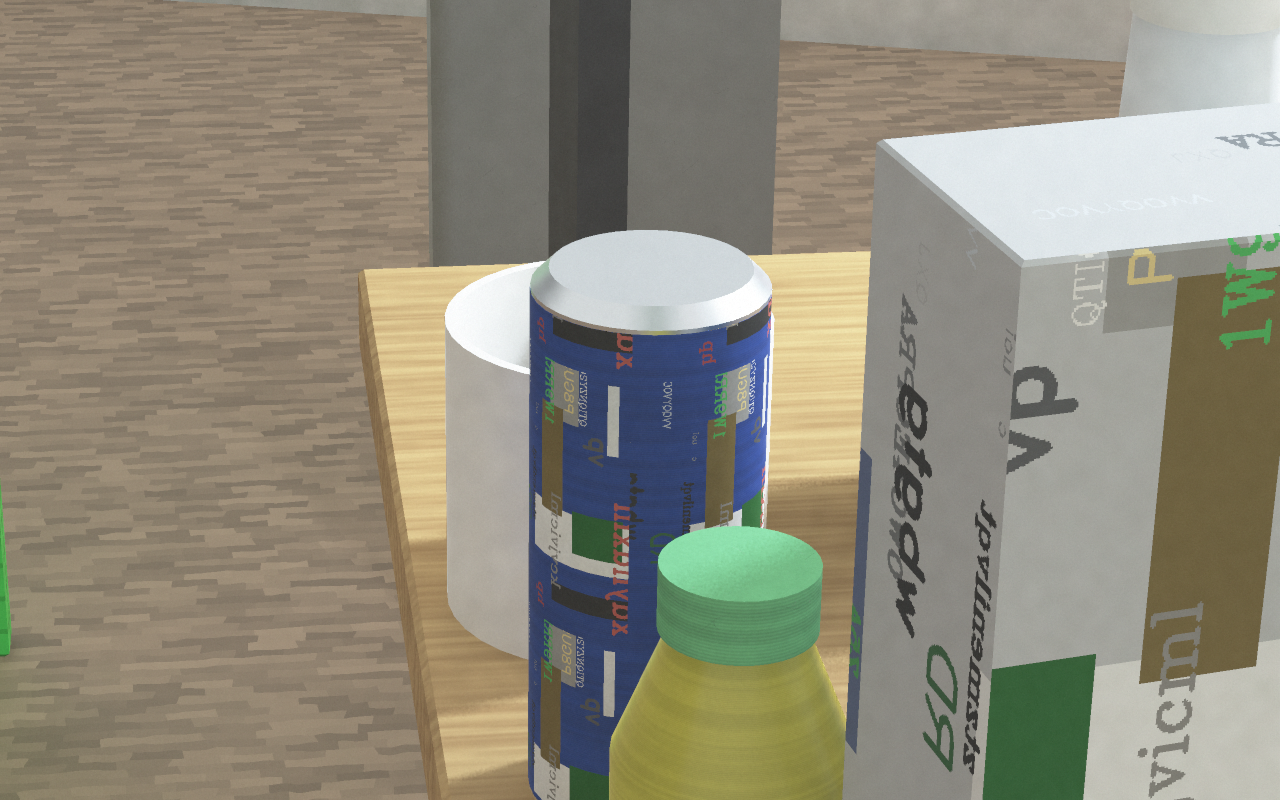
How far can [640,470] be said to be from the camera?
0.67 m

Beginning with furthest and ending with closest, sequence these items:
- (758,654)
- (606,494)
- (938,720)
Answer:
(606,494)
(758,654)
(938,720)

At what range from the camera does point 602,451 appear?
0.67 m

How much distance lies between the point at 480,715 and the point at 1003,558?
0.31 meters

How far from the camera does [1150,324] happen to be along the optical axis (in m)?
0.46

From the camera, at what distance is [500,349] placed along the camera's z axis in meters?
0.82

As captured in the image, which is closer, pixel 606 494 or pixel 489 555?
pixel 606 494

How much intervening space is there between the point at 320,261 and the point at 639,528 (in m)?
2.44

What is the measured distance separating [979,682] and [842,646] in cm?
31.6

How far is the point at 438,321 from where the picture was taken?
0.99m

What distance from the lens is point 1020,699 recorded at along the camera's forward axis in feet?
1.58

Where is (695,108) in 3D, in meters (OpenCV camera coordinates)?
(0.044, -0.232, 2.459)

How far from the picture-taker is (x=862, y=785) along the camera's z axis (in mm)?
539

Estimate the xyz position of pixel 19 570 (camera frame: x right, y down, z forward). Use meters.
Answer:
(-0.495, 0.136, 2.465)

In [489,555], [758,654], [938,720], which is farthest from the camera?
[489,555]

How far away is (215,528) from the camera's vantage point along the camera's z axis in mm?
2539

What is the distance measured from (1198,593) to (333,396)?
2.33m

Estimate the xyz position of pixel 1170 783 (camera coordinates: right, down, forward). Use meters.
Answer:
(0.086, 0.062, 0.498)

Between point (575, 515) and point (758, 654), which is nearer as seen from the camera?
point (758, 654)

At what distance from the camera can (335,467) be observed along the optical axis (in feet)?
8.69

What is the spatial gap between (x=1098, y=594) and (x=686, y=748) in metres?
0.11

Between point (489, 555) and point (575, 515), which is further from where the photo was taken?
point (489, 555)

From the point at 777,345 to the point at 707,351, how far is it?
322 mm
